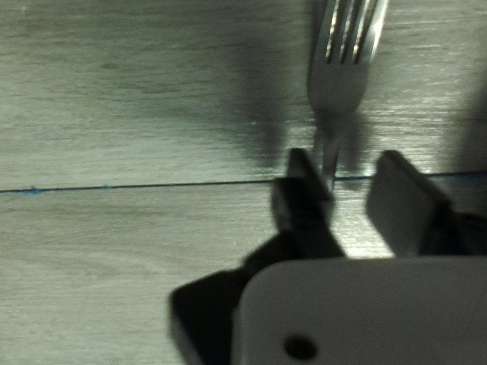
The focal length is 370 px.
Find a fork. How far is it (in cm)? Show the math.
Pixel: (338, 88)
Edge pixels: (308, 75), (364, 91)
Apparent size = √((364 − 308)² + (91 − 75)²) = 58 px
Actual size ≈ 2.4 cm
Distance = focal length × actual size ÷ apparent size = 370 × 2.4 ÷ 58 = 15.3 cm
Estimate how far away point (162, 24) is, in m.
0.144
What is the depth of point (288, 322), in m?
0.071
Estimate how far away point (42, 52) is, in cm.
14.9
